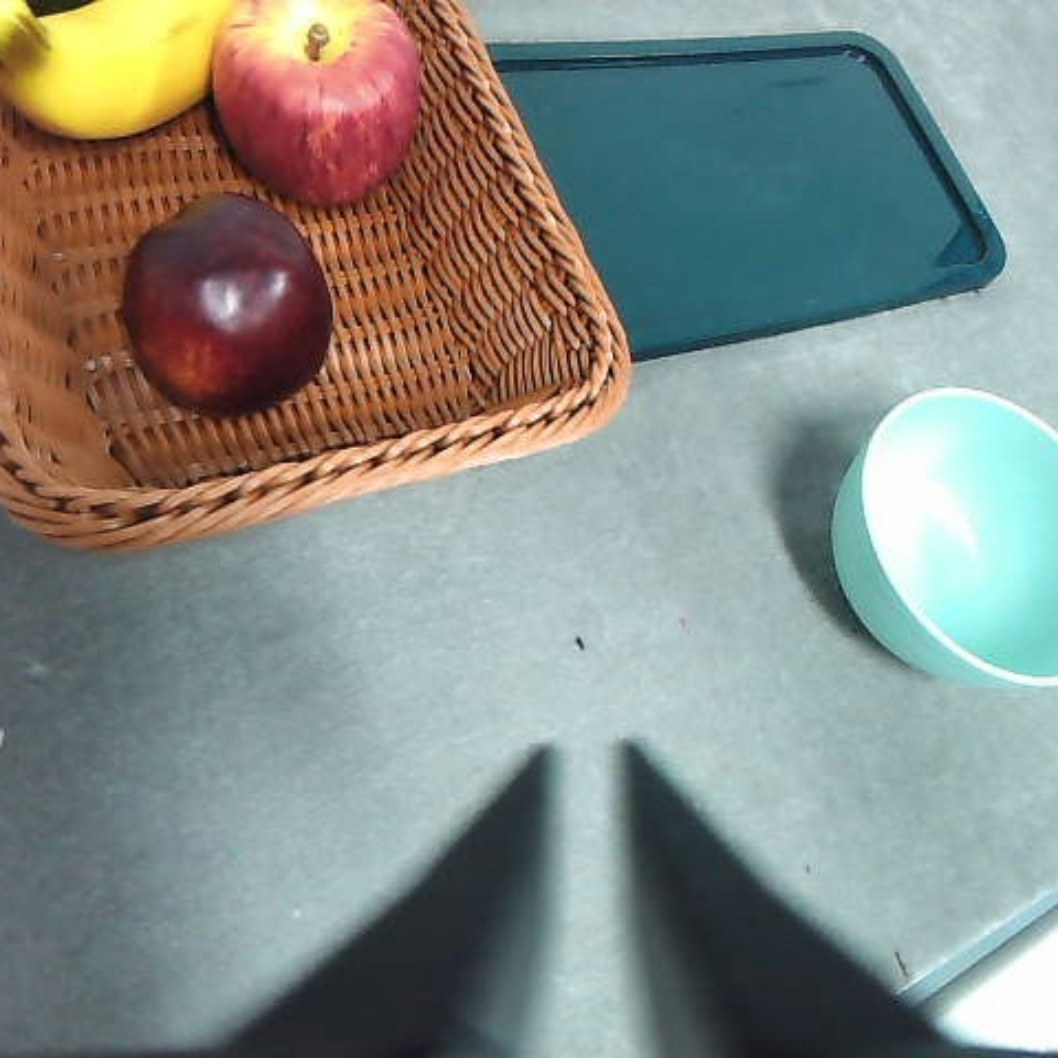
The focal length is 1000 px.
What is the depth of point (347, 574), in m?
0.340
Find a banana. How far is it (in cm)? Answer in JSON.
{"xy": [104, 67], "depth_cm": 31.4}
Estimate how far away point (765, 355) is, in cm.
44.6
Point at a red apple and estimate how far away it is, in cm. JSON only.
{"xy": [316, 78], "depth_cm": 32.3}
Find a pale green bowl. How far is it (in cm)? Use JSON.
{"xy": [981, 560], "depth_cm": 43.8}
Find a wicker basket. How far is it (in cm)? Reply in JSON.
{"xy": [477, 351], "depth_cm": 37.7}
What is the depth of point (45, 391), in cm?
28.8
